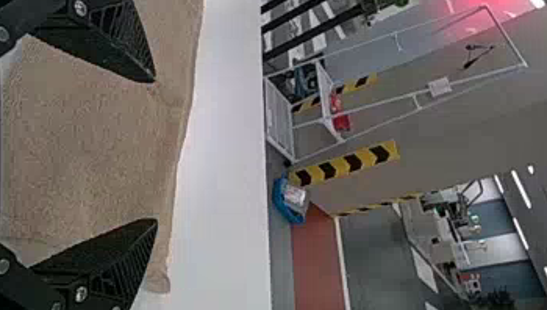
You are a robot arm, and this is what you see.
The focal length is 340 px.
Query: How far is the towel at <96, 135> to the point at <347, 58>? Answer in inches. A rough figure will do.
Result: 104 inches.
Query: Which object, the towel at <96, 135> or the point at <457, 33>, has more distance to the camera?
Result: The point at <457, 33>.
Query: Is the point at <286, 119> nearer to the camera than the point at <188, 11>, or the other way round?
Result: The point at <188, 11>.
Query: I need to know: is the point at <347, 58> over 250 inches from the camera?
Result: No.
